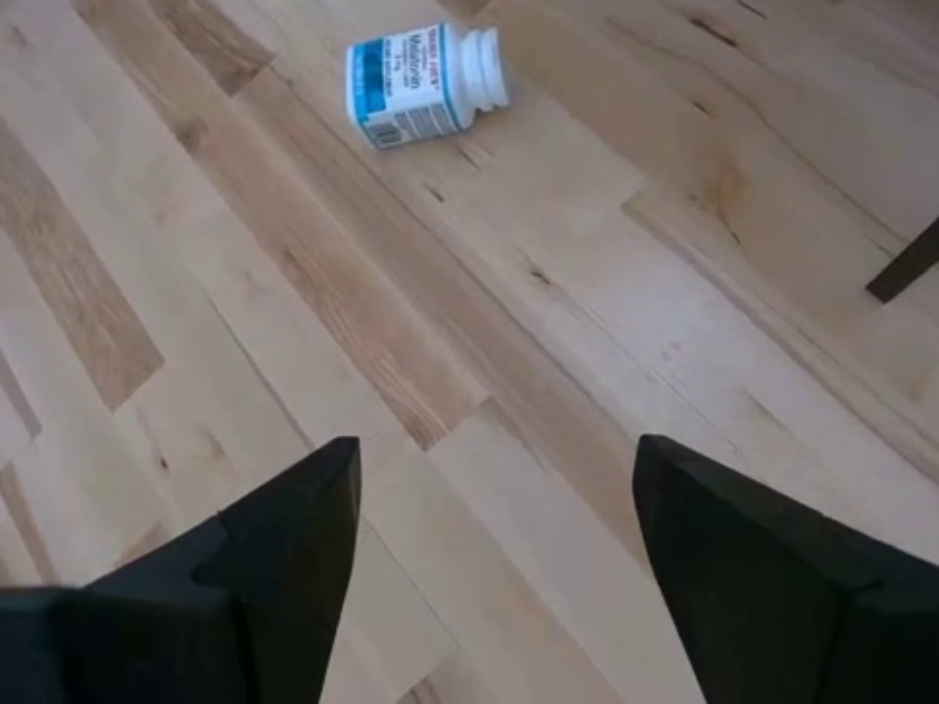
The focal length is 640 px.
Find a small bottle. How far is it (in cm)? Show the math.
Pixel: (423, 75)
Edge pixels: (346, 99), (502, 67)
Size in pixels = √((502 - 346)² + (99 - 67)²) = 159 px
Actual size ≈ 8.2 cm
Depth = focal length × actual size / size in pixels = 640 × 8.2 / 159 = 33.0 cm
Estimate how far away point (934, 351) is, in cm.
26.9
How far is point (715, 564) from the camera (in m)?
0.080
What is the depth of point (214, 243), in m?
0.387
